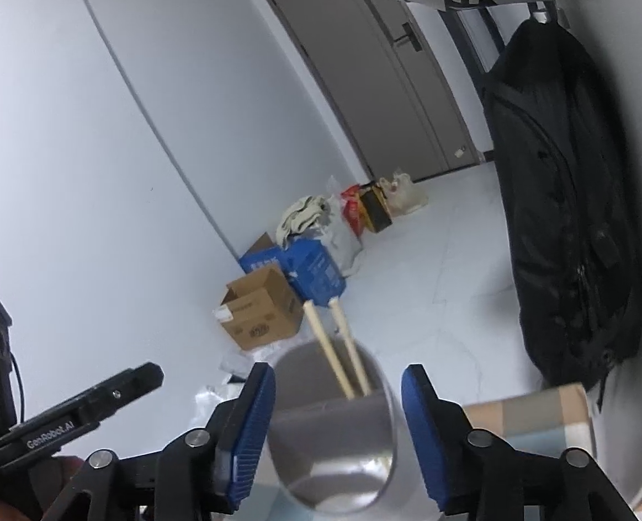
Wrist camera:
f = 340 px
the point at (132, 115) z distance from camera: 1148 millimeters
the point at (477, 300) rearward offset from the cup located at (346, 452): 819 millimeters
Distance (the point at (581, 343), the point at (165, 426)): 1188 millimeters
